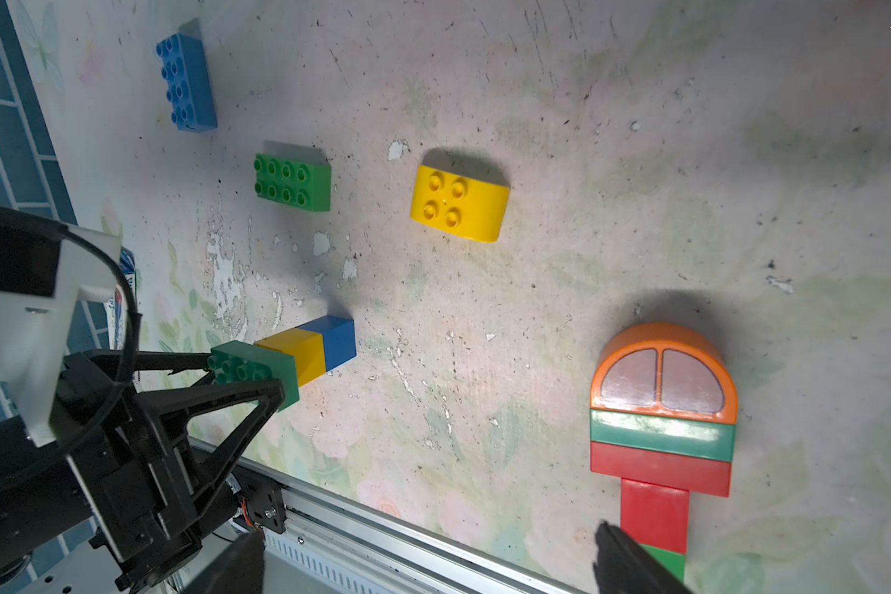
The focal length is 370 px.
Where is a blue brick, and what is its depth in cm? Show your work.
Pixel: (181, 51)
Opposite edges: (167, 87), (208, 78)
Size in pixels = sqrt((208 - 167)^2 + (87 - 78)^2) = 42 px
Actual size ≈ 3.8 cm
Distance from the camera = focal length * actual size / size in pixels = 370 * 3.8 / 42 = 33.5 cm
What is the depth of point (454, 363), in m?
0.28
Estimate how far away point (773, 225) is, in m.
0.17
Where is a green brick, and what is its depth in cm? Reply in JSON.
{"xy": [290, 183], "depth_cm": 28.5}
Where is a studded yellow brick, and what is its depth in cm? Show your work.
Pixel: (461, 205)
Opposite edges: (414, 194), (502, 217)
Size in pixels = sqrt((502 - 414)^2 + (217 - 194)^2) = 91 px
Actual size ≈ 5.7 cm
Distance from the camera = focal length * actual size / size in pixels = 370 * 5.7 / 91 = 23.2 cm
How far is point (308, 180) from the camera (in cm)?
27.7
